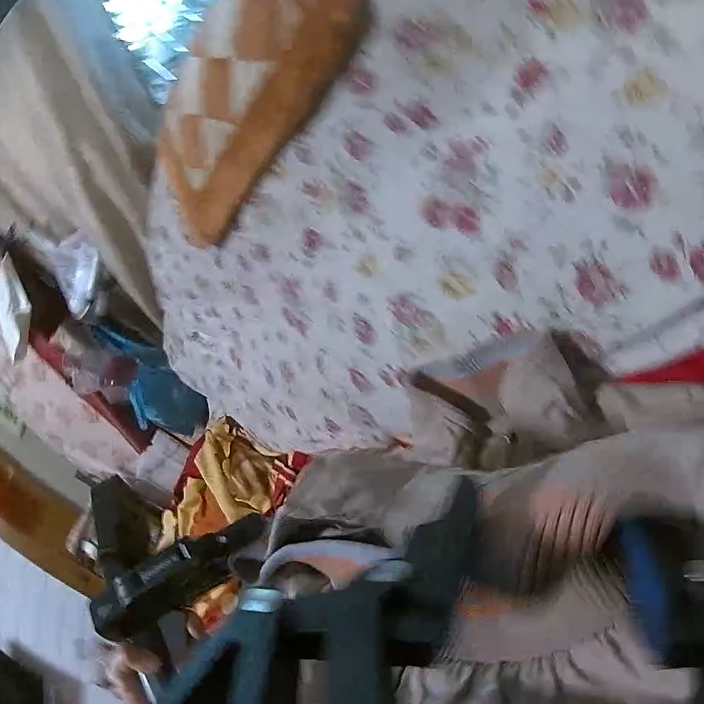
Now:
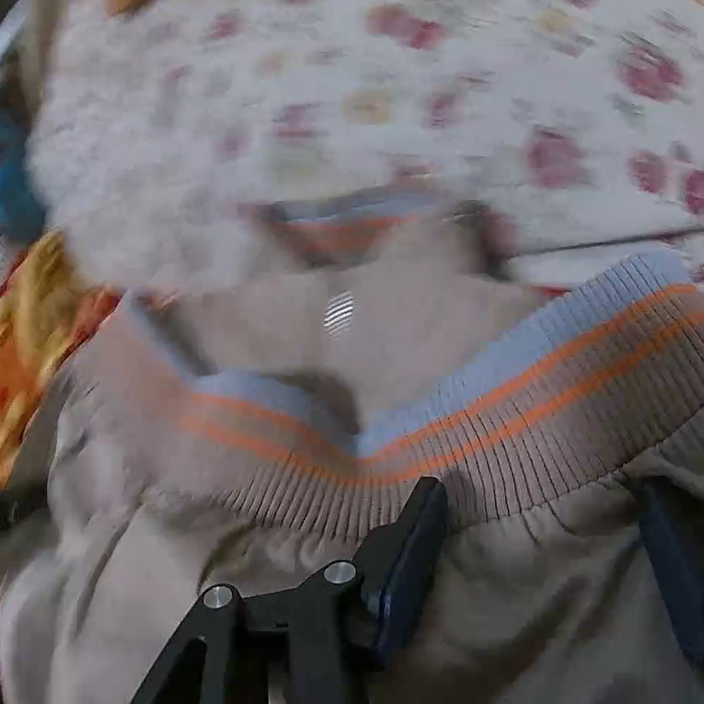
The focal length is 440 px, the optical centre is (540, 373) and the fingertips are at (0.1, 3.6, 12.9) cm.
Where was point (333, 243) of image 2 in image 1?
[473, 391]
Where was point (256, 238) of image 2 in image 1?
[413, 399]
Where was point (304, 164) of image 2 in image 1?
[425, 338]
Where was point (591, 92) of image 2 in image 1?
[598, 223]
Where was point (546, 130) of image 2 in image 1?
[581, 265]
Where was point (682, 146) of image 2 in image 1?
[679, 235]
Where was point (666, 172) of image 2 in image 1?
[676, 261]
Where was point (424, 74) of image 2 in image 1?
[480, 250]
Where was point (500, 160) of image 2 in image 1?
[561, 298]
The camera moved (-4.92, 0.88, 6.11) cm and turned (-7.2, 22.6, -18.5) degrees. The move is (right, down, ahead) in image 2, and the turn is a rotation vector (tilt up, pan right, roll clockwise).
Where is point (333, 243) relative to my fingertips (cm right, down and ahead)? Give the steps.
In image 1: (473, 391)
Lens distortion: too large to triangulate
Estimated depth ~ 20.3 cm
Right of the camera ~ -10.8 cm
Down from the camera ~ -6.7 cm
Offset = (right, down, depth) - fingertips = (-10.8, -6.7, 20.3) - (0.1, 3.6, 12.9) = (-10.9, -10.3, 7.4) cm
Between the fingers? no
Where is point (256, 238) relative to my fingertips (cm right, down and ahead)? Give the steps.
In image 1: (413, 399)
Lens distortion: too large to triangulate
Estimated depth ~ 23.0 cm
Right of the camera ~ -18.3 cm
Down from the camera ~ -8.7 cm
Offset = (right, down, depth) - fingertips = (-18.3, -8.7, 23.0) - (0.1, 3.6, 12.9) = (-18.4, -12.3, 10.1) cm
Between the fingers? no
